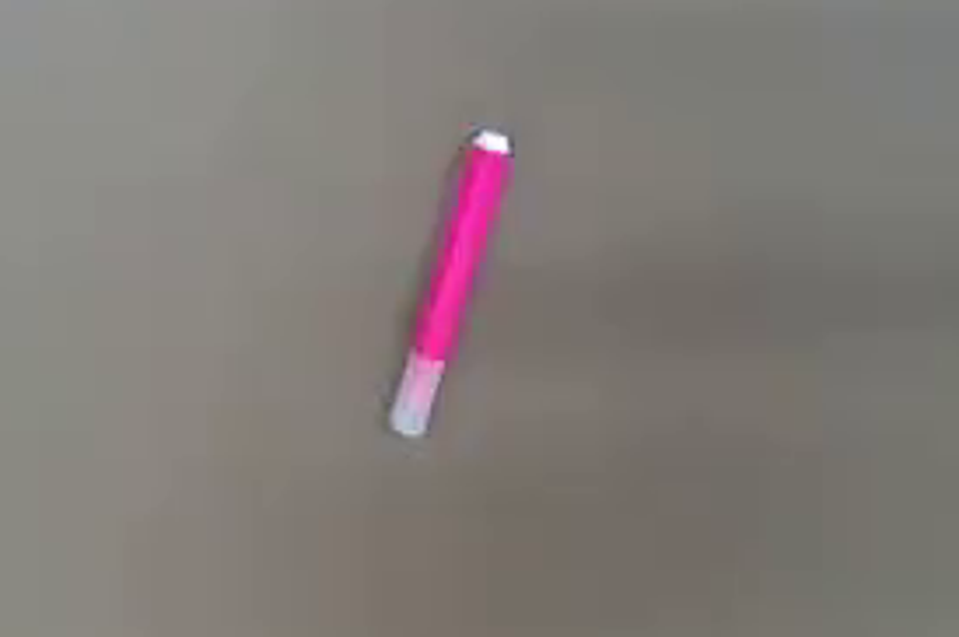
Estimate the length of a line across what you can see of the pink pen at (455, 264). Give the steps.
Real size ≈ 13.3 cm
Opposite edges: (408, 434), (493, 131)
Size in pixels = √((493 − 408)² + (434 − 131)²) = 315 px
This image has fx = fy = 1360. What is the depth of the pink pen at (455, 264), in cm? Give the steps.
Depth = focal length × real size / size in pixels = 1360 × 13.3 / 315 = 57.4 cm
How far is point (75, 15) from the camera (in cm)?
53.4
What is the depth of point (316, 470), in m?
0.595
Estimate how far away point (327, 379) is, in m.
0.583
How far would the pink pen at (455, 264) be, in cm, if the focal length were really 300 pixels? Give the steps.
Depth = focal length × real size / size in pixels = 300 × 13.3 / 315 = 12.7 cm
